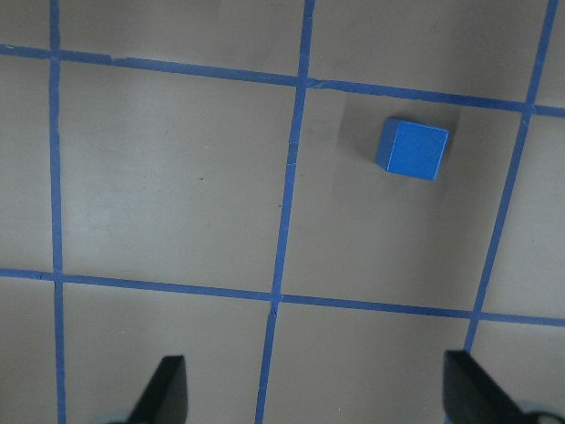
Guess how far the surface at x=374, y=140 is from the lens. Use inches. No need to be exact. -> 18
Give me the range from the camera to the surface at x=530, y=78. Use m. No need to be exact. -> 0.43
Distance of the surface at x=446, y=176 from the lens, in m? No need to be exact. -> 0.46
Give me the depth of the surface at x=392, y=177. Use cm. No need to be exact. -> 46
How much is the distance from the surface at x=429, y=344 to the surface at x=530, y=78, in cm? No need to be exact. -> 32
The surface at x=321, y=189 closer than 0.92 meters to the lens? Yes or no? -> Yes.
